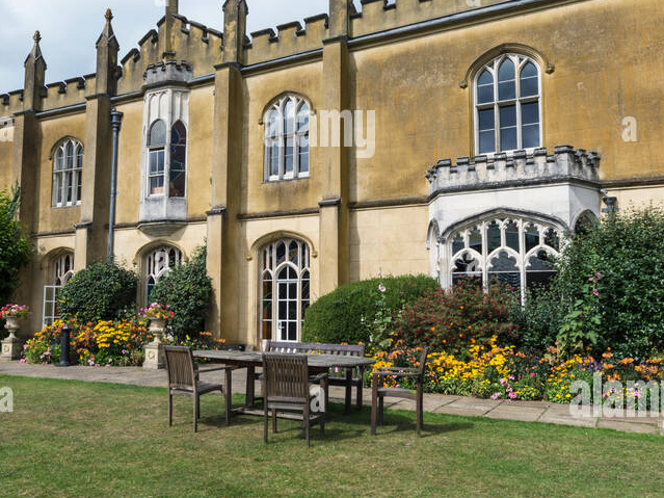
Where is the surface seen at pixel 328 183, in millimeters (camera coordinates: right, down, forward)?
(-89, -1711, 16994)

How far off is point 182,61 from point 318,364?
48.5 ft

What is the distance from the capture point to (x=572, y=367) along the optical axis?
1122 cm

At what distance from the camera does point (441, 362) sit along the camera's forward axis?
39.9 feet

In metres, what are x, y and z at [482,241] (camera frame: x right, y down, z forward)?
(3.05, -0.18, 13.62)

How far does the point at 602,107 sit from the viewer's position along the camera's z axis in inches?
556

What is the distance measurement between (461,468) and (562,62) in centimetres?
1074

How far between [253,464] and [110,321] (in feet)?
43.9

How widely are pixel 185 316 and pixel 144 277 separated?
12.3 feet

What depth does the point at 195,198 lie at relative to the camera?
19947 millimetres

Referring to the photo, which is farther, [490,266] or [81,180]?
[81,180]

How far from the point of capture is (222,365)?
9.70 metres

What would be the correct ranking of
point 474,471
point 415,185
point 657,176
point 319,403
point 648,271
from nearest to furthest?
point 474,471 → point 319,403 → point 648,271 → point 657,176 → point 415,185

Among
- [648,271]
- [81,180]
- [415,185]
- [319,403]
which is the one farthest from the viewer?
[81,180]

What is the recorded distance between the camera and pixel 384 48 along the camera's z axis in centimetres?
1700

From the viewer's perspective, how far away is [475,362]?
11.8 meters

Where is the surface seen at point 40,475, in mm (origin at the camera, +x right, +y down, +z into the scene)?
(-2735, 2094, 6417)

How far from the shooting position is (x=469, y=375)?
1171cm

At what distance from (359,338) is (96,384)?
5250mm

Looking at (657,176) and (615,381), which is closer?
(615,381)

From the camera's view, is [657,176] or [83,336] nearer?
[657,176]

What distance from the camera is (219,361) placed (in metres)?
9.59

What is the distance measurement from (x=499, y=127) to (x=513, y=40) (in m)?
2.07
